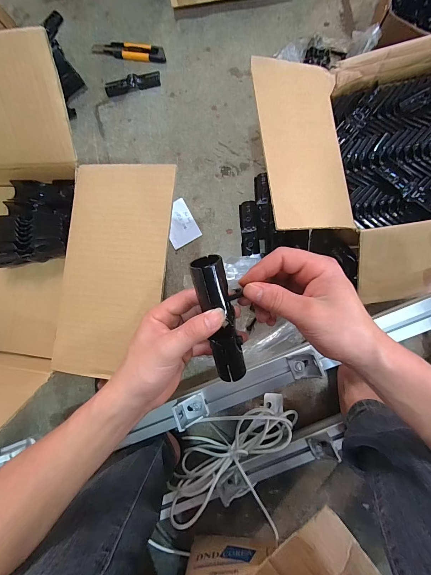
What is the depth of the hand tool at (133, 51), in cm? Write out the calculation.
Edge pixels: (91, 48), (165, 55)
Physical size across the line of sight ≈ 17.1 cm
Size in pixels = √((165 - 91)² + (55 - 48)²) = 74 px
Focal length ≈ 280 px
Depth = focal length · physical size / size in pixels = 280 · 17.1 / 74 = 64.7 cm
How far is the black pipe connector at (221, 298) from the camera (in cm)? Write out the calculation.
Edge pixels: (208, 255), (241, 378)
Physical size across the line of sight ≈ 12.5 cm
Size in pixels = √((241 - 208)² + (378 - 255)²) = 127 px
Depth = focal length · physical size / size in pixels = 280 · 12.5 / 127 = 27.6 cm
